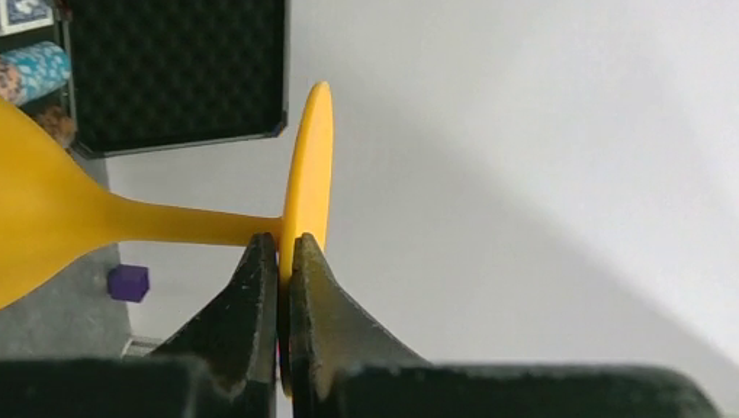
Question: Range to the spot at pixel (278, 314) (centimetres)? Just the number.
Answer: 9.4

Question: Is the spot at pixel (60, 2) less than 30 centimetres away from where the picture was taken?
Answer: no

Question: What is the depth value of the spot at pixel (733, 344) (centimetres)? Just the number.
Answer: 82.5

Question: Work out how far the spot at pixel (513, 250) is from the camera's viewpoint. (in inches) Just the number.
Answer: 30.3

